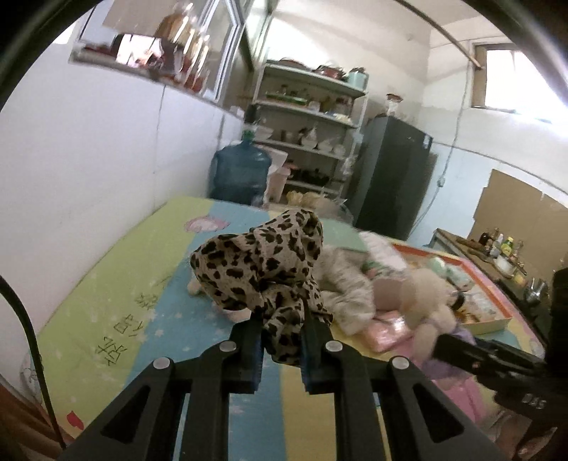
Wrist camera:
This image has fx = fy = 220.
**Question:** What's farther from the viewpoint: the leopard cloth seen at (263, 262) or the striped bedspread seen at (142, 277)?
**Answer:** the striped bedspread

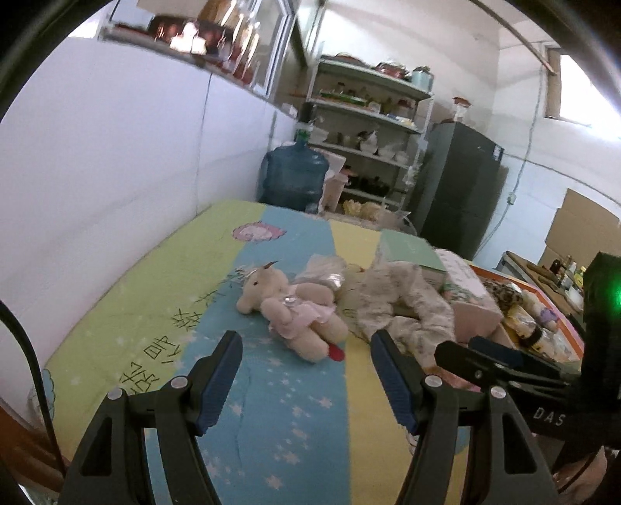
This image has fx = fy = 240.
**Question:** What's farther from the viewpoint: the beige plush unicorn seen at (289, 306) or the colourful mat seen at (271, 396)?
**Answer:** the beige plush unicorn

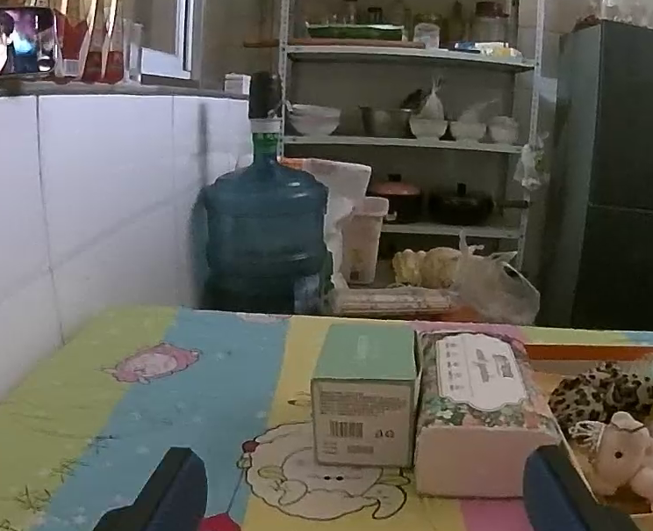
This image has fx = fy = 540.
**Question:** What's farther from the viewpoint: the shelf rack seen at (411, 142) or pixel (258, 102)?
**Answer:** the shelf rack seen at (411, 142)

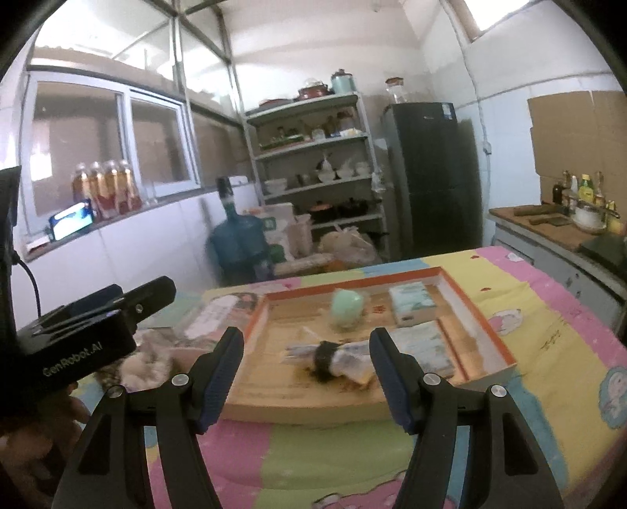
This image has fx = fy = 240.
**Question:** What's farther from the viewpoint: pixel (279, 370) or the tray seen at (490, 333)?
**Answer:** pixel (279, 370)

